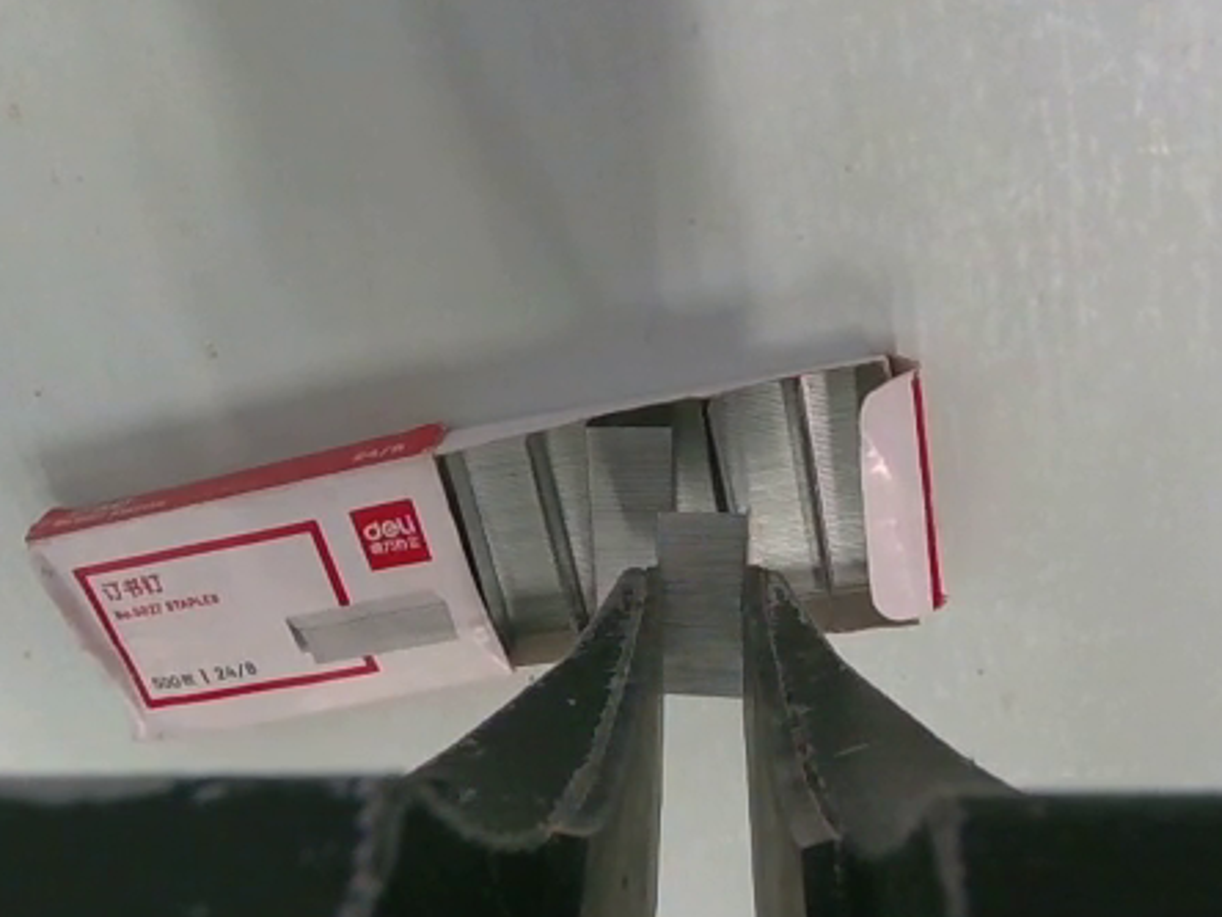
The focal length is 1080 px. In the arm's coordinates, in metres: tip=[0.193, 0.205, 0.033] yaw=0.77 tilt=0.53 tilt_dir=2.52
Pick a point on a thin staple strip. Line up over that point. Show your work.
Thin staple strip: at (703, 546)
Spot straight below the gripper: (705, 596)
Gap right in the picture ≈ -0.001 m
Gap up in the picture ≈ 0.006 m
Picture right, in the arm's axes = (cos(yaw), sin(yaw)) = (cos(0.77), sin(0.77)) = (0.718, 0.696)
Picture up, in the arm's axes = (-sin(yaw), cos(yaw)) = (-0.696, 0.718)
Move = gap right * picture right + gap up * picture up = -0.001 * (0.718, 0.696) + 0.006 * (-0.696, 0.718) = (-0.005, 0.004) m
New position = tip + move = (0.193, 0.205) + (-0.005, 0.004) = (0.188, 0.209) m
Length of the move = sqrt((-0.005)^2 + 0.004^2) = 0.006 m
Already lined up (within 0.02 m)? 0.006 < 0.02, so yes
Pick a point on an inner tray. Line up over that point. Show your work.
Inner tray: at (791, 472)
Spot straight below the gripper: (705, 596)
Gap right in the picture ≈ 0.011 m
Gap up in the picture ≈ 0.011 m
Picture right, in the arm's axes = (cos(yaw), sin(yaw)) = (cos(0.77), sin(0.77)) = (0.718, 0.696)
Picture up, in the arm's axes = (-sin(yaw), cos(yaw)) = (-0.696, 0.718)
Move = gap right * picture right + gap up * picture up = 0.011 * (0.718, 0.696) + 0.011 * (-0.696, 0.718) = (0.000, 0.016) m
New position = tip + move = (0.193, 0.205) + (0.000, 0.016) = (0.193, 0.221) m
Length of the move = sqrt(0.000^2 + 0.016^2) = 0.016 m
Already lined up (within 0.02 m)? 0.016 < 0.02, so yes
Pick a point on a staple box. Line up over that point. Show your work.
Staple box: at (276, 593)
Spot straight below the gripper: (705, 596)
Gap right in the picture ≈ -0.066 m
Gap up in the picture ≈ -0.005 m
Picture right, in the arm's axes = (cos(yaw), sin(yaw)) = (cos(0.77), sin(0.77)) = (0.718, 0.696)
Picture up, in the arm's axes = (-sin(yaw), cos(yaw)) = (-0.696, 0.718)
Move = gap right * picture right + gap up * picture up = -0.066 * (0.718, 0.696) + (-0.005) * (-0.696, 0.718) = (-0.044, -0.050) m
New position = tip + move = (0.193, 0.205) + (-0.044, -0.050) = (0.149, 0.155) m
Length of the move = sqrt((-0.044)^2 + (-0.050)^2) = 0.067 m
Already lined up (within 0.02 m)? 0.067 >= 0.02, so no
